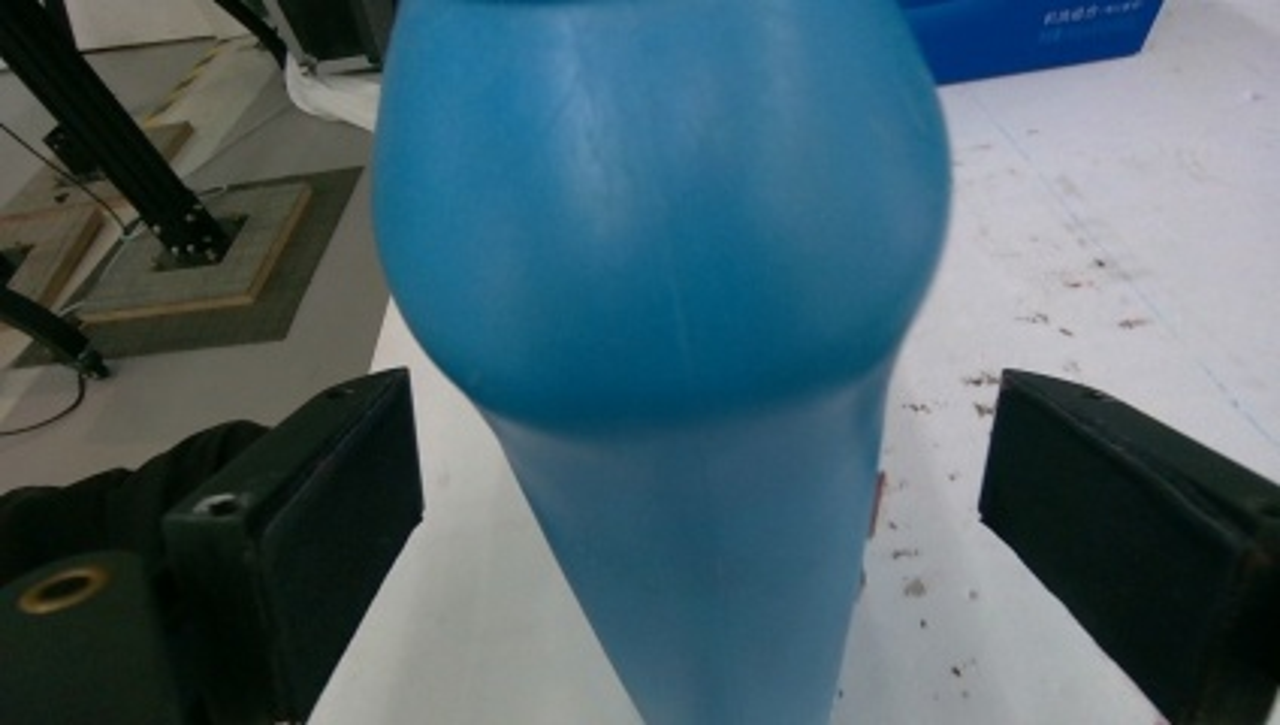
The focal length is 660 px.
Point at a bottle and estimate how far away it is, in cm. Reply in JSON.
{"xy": [665, 182], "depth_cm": 4.3}
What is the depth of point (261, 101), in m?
2.016
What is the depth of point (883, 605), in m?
0.182
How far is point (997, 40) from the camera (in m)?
0.331
